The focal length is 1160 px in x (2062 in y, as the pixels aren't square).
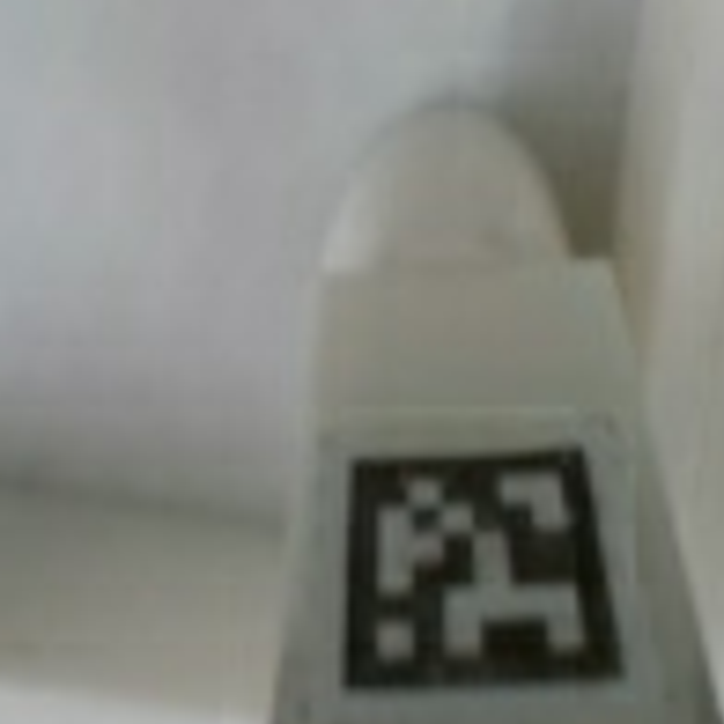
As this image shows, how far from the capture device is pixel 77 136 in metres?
0.146

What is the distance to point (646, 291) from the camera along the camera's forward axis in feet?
0.433

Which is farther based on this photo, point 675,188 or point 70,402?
point 70,402

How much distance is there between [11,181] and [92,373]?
1.7 centimetres

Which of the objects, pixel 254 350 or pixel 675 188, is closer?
pixel 675 188

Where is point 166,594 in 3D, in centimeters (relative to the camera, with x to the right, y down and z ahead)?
(-2.5, 1.7, 14.7)

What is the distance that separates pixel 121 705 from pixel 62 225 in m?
0.035

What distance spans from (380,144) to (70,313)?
0.042 m

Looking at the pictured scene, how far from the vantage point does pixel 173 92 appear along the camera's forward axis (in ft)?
0.473

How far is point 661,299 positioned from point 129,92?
0.214ft

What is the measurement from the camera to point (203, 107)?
144 mm

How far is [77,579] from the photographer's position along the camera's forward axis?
147 mm

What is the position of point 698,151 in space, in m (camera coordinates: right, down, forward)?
(0.035, -0.012, 0.120)

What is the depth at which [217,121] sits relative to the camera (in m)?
0.145

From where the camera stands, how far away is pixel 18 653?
0.458 ft

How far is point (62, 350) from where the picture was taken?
0.152m

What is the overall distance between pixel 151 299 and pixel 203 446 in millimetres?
13

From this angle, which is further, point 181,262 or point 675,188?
point 181,262

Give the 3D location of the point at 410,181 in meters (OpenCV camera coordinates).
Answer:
(0.006, -0.012, 0.138)

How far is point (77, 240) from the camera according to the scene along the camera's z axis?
149 millimetres
